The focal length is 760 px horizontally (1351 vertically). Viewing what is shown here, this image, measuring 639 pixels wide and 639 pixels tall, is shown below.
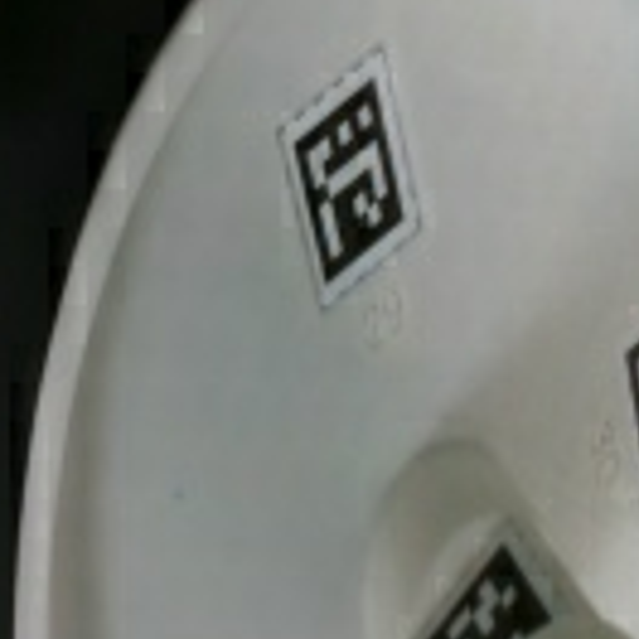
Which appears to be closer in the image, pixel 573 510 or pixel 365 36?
pixel 365 36

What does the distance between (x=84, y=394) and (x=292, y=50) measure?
6.2cm

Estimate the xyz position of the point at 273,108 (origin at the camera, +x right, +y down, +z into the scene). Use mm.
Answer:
(-10, -26, 169)

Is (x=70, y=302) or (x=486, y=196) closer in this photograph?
(x=70, y=302)

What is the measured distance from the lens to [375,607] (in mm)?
184

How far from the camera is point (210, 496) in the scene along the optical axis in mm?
178

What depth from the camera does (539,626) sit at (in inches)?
5.60

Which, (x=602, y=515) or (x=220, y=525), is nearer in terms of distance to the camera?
(x=220, y=525)

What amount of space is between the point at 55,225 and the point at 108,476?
34 mm

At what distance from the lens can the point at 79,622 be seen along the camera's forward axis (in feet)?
0.565

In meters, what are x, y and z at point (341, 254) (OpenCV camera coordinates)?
(0.005, -0.008, 0.177)

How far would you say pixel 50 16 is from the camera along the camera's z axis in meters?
0.159

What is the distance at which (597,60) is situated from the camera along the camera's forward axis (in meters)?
0.185

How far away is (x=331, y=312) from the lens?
0.586ft

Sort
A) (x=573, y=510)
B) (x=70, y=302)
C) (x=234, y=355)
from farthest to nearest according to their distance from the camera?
1. (x=573, y=510)
2. (x=234, y=355)
3. (x=70, y=302)

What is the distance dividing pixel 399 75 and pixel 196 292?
0.175 ft

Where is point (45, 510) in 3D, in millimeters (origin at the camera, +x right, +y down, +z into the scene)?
(-58, 23, 158)

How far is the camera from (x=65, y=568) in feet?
0.550

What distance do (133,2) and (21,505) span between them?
6.9 cm

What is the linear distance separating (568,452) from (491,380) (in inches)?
0.94

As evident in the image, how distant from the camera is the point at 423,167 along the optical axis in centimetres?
17.9

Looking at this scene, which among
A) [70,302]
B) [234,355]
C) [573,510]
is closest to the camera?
[70,302]

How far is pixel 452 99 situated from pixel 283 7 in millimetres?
41
